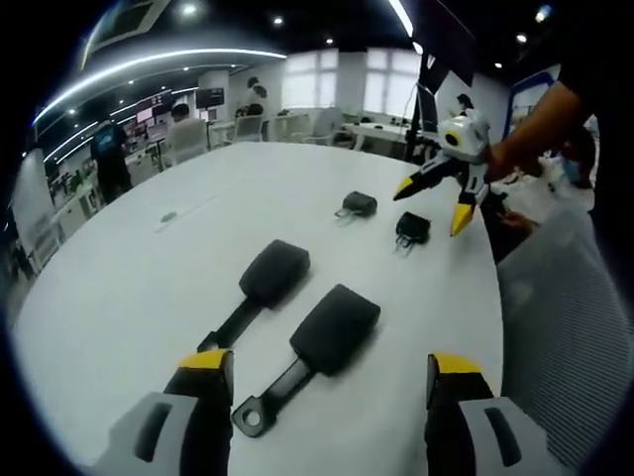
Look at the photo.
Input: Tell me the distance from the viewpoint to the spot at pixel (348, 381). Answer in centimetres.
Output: 15.5 cm
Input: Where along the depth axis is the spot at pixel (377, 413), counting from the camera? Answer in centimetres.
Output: 13.2 cm
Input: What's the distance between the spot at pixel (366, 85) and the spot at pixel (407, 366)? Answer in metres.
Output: 4.711 m
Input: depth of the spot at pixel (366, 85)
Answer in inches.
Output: 124.9 in
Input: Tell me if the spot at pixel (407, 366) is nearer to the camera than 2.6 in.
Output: no
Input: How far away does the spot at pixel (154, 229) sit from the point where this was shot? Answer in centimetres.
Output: 30.9 cm
